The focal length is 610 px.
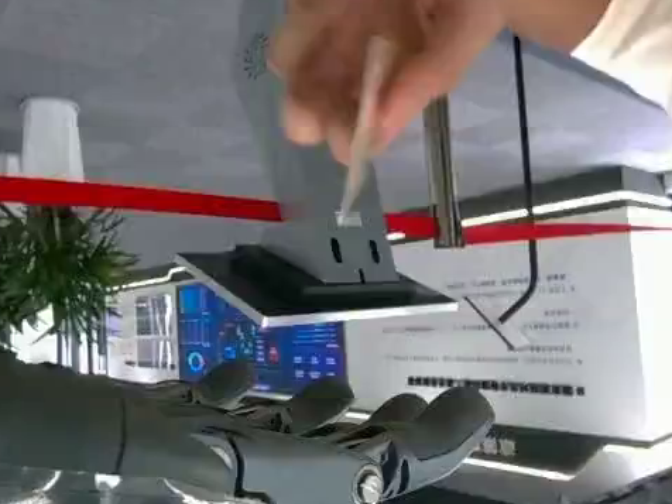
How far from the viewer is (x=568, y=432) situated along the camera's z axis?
5.074 m

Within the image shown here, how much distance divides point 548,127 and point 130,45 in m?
2.640

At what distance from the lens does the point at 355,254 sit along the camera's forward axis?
3.836 ft

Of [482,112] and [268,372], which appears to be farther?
[268,372]

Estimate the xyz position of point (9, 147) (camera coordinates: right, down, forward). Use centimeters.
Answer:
(-184.3, -58.9, 334.9)

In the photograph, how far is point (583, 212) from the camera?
17.064 ft

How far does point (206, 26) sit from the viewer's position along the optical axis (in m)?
2.184

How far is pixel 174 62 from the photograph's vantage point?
246.6 centimetres

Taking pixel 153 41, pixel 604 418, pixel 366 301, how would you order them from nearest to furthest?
pixel 366 301
pixel 153 41
pixel 604 418

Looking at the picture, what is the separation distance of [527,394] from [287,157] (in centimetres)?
475.5

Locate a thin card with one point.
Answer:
(363,108)

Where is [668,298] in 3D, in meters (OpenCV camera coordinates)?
(2.685, 0.381, 5.058)

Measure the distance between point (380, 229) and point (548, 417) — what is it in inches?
178.99

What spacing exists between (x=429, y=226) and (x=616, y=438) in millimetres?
4159

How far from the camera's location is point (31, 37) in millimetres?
2140

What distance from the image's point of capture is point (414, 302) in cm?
120.7

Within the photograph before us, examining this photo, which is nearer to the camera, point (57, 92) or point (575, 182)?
point (57, 92)

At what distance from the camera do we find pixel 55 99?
273.4 centimetres
